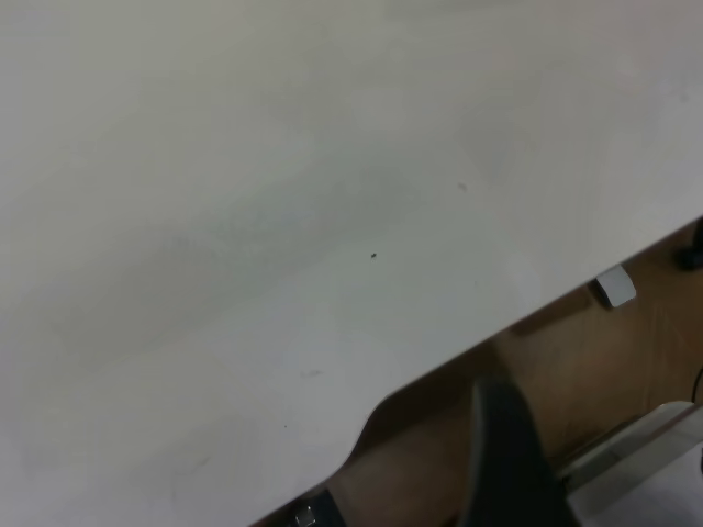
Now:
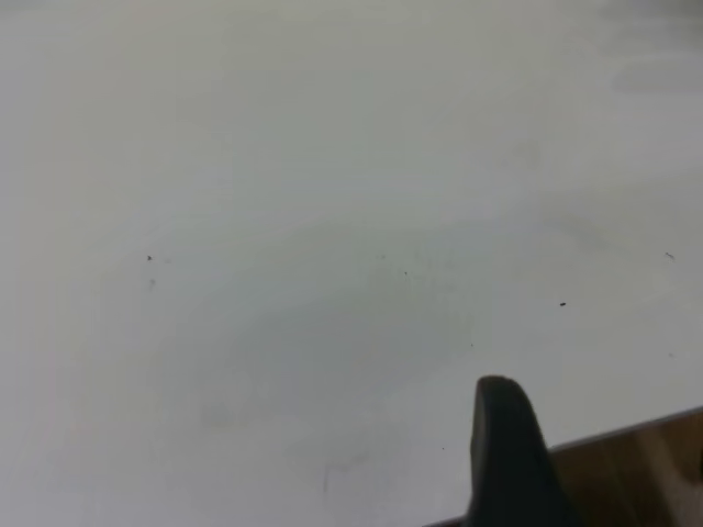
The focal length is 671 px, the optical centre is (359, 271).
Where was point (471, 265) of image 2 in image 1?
[280, 234]
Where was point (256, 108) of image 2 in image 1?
[0, 94]
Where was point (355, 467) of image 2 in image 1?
[203, 470]
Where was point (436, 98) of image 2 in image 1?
[206, 52]
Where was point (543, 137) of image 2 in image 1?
[326, 82]
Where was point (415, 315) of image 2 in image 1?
[234, 300]
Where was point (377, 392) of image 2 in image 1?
[210, 389]
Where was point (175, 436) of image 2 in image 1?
[1, 490]
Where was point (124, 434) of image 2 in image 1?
out of view
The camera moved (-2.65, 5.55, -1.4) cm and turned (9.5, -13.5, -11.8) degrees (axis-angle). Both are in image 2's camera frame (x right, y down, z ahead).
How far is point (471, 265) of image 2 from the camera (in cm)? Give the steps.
Same point in image 1: (280, 234)
Lens distortion: small
Corrected for the turn = (280, 234) rotated by (-9.5, 13.5, 11.8) degrees = (436, 346)
Parallax in y = 346 - 265 = 81 px
Pixels from centre = 346 - 271 = 75 px
Depth = (focal length · move down - pixels from centre · move ahead) / parallax = (671 · 5.55 - 75 · (-1.4)) / 81 = (3724.05 - (-105)) / 81 = 3829.05 / 81 = 47.3 cm
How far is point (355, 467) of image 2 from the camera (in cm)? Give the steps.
Same point in image 1: (203, 470)
Lens distortion: small
Corrected for the turn = (203, 470) rotated by (-9.5, 13.5, 11.8) degrees = (309, 567)
Parallax in y = 567 - 467 = 100 px
Pixels from centre = 567 - 271 = 296 px
Depth = (focal length · move down - pixels from centre · move ahead) / parallax = (671 · 5.55 - 296 · (-1.4)) / 100 = (3724.05 - (-414.4)) / 100 = 4138.45 / 100 = 41.4 cm
